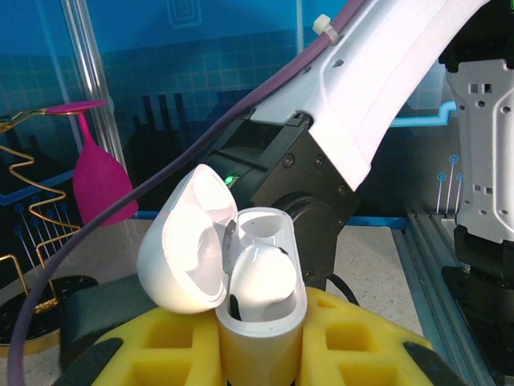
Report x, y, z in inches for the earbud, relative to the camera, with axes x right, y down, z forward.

(0.1, 0.8, 2.7)

